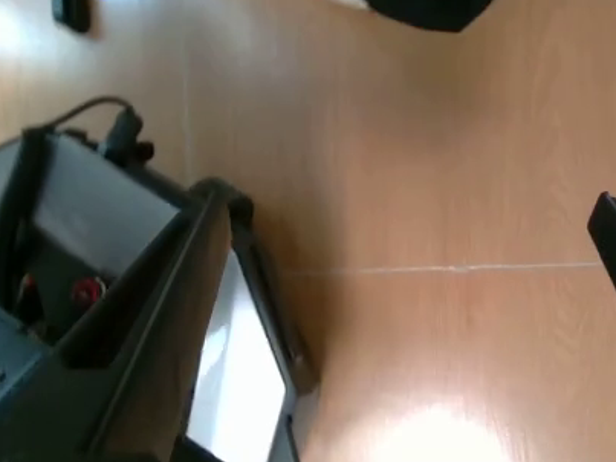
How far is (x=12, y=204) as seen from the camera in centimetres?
53.2

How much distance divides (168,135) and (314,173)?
243mm

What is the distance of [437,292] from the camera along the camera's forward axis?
683 mm

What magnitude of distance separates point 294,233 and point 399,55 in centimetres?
29.7

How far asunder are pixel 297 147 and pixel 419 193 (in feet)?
0.634

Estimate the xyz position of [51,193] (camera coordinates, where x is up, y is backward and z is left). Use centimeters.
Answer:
(3.8, -54.3, 25.9)

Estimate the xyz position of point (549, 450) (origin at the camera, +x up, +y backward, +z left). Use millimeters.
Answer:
(-306, -643, -336)

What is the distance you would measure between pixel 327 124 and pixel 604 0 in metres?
0.406

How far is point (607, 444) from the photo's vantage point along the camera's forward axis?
2.029ft

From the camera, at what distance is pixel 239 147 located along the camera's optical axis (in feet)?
2.524

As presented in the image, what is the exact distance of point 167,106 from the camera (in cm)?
80.4

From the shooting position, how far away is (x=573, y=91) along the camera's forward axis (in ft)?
2.022

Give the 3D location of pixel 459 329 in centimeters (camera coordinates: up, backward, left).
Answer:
(-13.9, -67.6, -21.5)

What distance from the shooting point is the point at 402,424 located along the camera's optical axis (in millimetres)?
705

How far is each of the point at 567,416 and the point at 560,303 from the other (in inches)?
6.22

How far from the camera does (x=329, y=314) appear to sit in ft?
2.408

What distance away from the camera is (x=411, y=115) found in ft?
2.250

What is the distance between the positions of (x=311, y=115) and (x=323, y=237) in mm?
180
